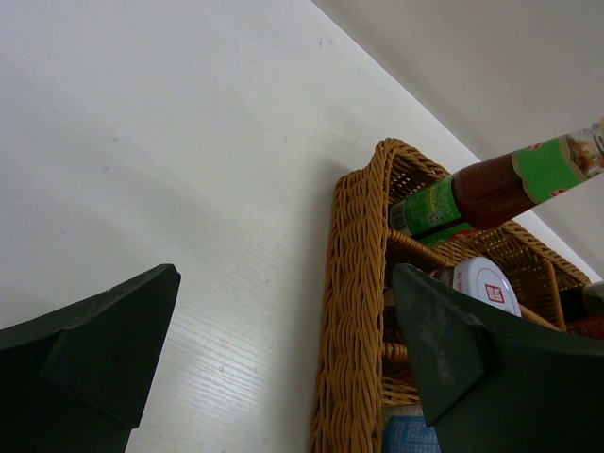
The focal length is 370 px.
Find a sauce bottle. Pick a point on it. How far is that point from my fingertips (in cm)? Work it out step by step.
Where the fingertips would meet: at (283, 272), depth ~ 14.9 cm
Sauce bottle: at (481, 197), depth ~ 27.0 cm
Ahead = object depth - fingertip depth = 27.0 - 14.9 = 12.1 cm
Right of the fingertips ~ 14.2 cm
Down from the fingertips ~ -4.2 cm
Distance = sqrt(ahead**2 + right**2 + down**2) = sqrt(12.1**2 + 14.2**2 + (-4.2)**2) = 19.1 cm
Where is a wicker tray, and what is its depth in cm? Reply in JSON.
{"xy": [365, 375], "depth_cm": 21.5}
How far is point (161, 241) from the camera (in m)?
0.234
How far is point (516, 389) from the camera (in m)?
0.066
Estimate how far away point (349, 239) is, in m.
0.291
